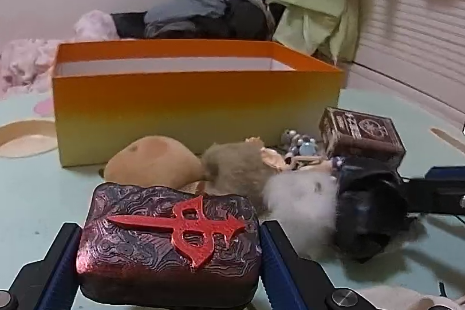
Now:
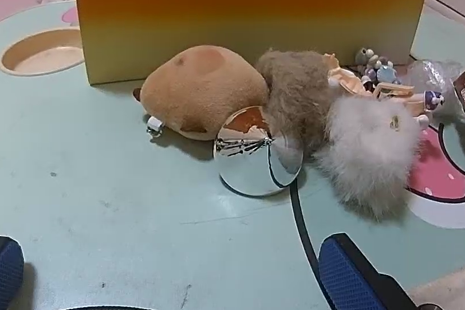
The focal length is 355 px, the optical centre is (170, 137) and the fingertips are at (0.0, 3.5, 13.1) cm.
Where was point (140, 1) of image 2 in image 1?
[104, 102]
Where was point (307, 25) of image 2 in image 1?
[239, 116]
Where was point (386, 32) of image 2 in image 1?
[306, 113]
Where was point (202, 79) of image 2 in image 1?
[151, 162]
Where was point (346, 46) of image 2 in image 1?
[273, 130]
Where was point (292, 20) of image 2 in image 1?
[226, 113]
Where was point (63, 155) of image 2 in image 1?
[42, 222]
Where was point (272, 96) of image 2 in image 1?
[218, 180]
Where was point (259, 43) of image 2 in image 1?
[201, 132]
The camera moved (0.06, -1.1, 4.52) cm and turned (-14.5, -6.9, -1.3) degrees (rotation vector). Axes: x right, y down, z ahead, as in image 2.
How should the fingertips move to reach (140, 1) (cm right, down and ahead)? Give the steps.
In image 1: (104, 102)
Lens distortion: small
With the camera's turn undone = (104, 102) rotated by (14.5, 6.9, 1.3) degrees = (147, 7)
Disparity in x = 147 − 140 = 7 px, too small to triangulate
Depth by eye ≈ 17.3 cm
Right of the camera ≈ -1.5 cm
Down from the camera ≈ -7.0 cm
Offset = (right, down, depth) − fingertips = (-1.5, -7.0, 17.3) − (0.0, 3.5, 13.1) = (-1.5, -10.5, 4.2) cm
Between the fingers? no
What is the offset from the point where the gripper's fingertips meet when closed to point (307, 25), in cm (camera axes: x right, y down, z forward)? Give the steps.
In image 1: (239, 116)
Lens distortion: too large to triangulate
Depth by eye ≈ 19.5 cm
Right of the camera ≈ 8.3 cm
Down from the camera ≈ -6.8 cm
Offset = (right, down, depth) − fingertips = (8.3, -6.8, 19.5) − (0.0, 3.5, 13.1) = (8.3, -10.3, 6.4) cm
Between the fingers? no
